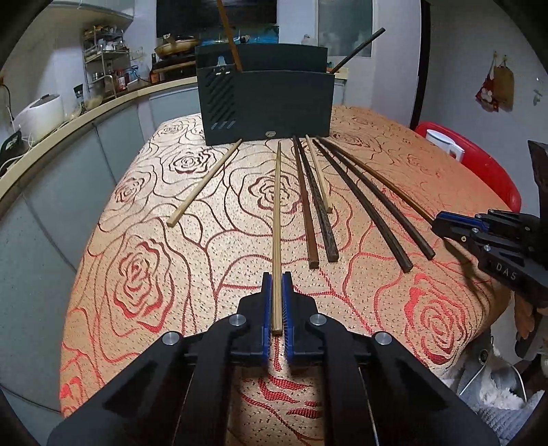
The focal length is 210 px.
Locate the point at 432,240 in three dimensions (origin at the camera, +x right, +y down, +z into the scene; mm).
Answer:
(152, 12, 160)

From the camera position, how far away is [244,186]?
0.717 feet

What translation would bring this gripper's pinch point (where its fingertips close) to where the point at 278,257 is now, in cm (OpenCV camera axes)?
(0.4, -1.4, 1.8)

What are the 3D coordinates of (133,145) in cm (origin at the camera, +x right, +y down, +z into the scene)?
(-72.7, -42.4, 85.8)

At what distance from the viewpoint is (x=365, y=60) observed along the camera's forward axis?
2.451 feet

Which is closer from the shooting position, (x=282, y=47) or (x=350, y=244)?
(x=350, y=244)

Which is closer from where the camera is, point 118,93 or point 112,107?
point 112,107

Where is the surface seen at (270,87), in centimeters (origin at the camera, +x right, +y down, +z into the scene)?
(-0.4, -20.5, 26.0)

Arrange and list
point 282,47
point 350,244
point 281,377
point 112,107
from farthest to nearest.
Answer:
point 112,107 > point 282,47 > point 350,244 > point 281,377

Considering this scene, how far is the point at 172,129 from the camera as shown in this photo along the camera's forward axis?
0.406 meters

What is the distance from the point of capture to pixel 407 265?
13.6cm

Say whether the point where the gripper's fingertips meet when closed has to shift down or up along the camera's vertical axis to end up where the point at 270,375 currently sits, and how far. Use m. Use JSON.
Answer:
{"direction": "down", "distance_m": 0.043}

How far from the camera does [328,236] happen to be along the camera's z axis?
0.158 m

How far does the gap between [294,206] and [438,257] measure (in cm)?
14.3

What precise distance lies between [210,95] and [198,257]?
239 mm

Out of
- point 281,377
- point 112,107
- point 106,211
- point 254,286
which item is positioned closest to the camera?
point 281,377

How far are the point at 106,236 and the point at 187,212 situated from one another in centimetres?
9.3

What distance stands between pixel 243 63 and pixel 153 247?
0.969 ft

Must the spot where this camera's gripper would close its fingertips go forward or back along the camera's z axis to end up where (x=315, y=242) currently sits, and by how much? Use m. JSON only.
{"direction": "forward", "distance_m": 0.026}

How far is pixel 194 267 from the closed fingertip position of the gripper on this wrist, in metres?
0.058

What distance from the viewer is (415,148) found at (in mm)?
339

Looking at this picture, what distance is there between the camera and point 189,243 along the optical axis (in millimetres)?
160

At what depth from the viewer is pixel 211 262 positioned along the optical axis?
147 millimetres

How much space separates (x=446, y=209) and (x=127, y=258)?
0.345 m

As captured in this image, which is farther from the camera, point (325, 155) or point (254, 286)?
point (325, 155)

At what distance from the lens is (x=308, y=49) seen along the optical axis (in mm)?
253

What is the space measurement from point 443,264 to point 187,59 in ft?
4.548
